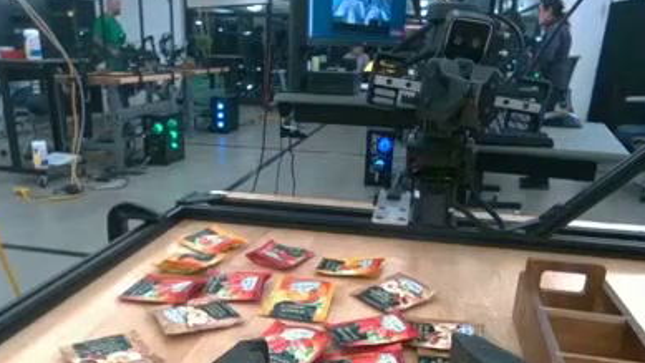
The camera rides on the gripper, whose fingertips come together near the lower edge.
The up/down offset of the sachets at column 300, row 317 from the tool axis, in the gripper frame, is 17.6 cm down.
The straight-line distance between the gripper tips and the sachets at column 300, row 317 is 40.7 cm.
